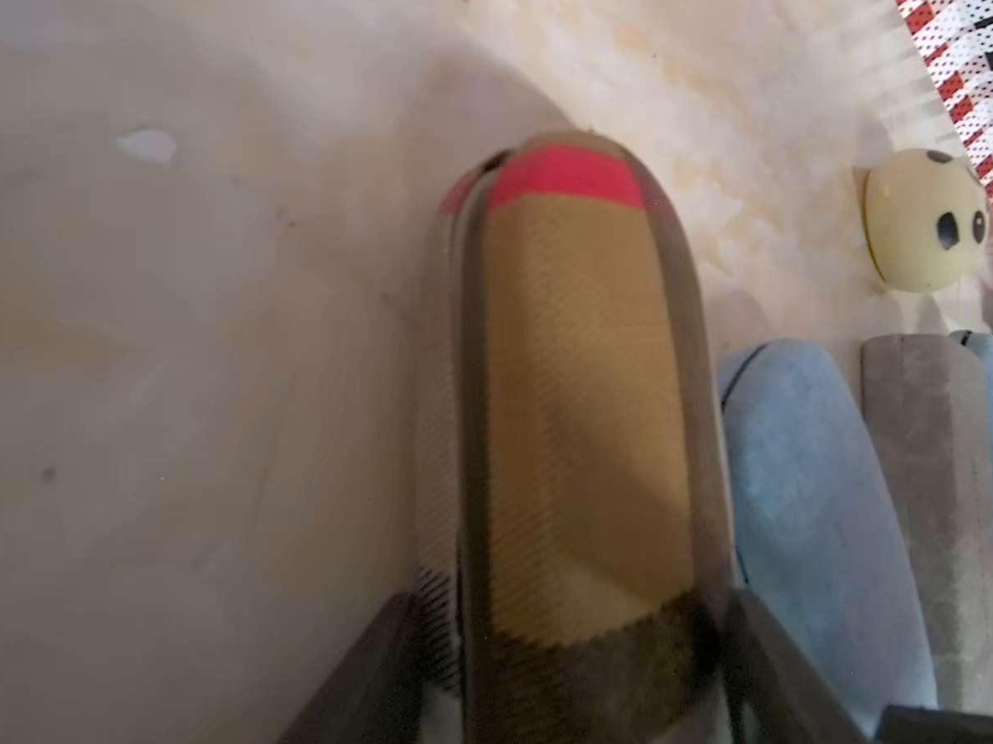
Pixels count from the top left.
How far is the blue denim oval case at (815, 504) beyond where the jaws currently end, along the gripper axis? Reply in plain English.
Looking down the gripper's axis, the fingertips are behind the blue denim oval case at (815, 504) by 46mm.

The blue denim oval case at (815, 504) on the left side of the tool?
Nope.

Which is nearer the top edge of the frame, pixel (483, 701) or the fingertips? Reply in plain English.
The fingertips are nearer the top of the frame than pixel (483, 701).

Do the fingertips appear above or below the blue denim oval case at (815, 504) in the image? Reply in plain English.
In the image, the fingertips are below the blue denim oval case at (815, 504).

